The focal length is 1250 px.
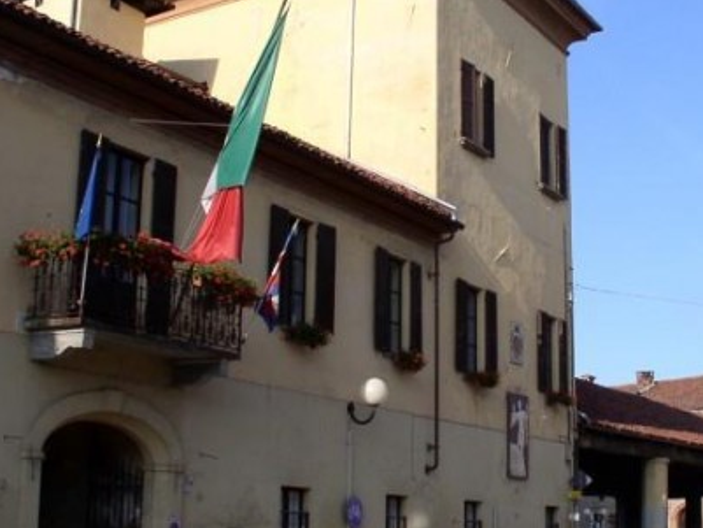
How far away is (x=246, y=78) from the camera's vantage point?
29275 millimetres

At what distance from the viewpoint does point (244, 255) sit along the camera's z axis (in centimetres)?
2009

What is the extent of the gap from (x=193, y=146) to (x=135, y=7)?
750 cm

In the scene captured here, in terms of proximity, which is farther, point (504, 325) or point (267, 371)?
point (504, 325)

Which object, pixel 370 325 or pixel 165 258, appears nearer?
pixel 165 258

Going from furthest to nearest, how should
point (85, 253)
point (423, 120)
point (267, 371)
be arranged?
point (423, 120) → point (267, 371) → point (85, 253)

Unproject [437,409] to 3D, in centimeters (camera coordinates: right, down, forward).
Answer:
(171, 289, 2481)

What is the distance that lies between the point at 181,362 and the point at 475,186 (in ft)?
36.3

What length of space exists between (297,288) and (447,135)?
6764 mm

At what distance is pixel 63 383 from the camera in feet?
54.8

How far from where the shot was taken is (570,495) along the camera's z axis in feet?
97.8

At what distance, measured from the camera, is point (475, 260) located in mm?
26998

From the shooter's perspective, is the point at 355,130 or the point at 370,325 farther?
the point at 355,130

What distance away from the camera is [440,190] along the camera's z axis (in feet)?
85.7

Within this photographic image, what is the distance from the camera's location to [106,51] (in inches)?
686

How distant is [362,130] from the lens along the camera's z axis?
2731 cm

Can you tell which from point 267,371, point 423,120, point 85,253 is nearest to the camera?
point 85,253

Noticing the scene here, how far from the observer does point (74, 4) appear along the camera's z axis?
2457 cm

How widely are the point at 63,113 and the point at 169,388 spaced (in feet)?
13.7

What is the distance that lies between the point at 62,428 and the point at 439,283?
9.27 m

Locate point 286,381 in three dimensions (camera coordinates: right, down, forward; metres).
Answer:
(-1.07, 1.95, 20.87)

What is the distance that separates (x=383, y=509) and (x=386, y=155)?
7.85 metres

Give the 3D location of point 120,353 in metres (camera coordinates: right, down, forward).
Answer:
(-3.17, 1.23, 17.49)
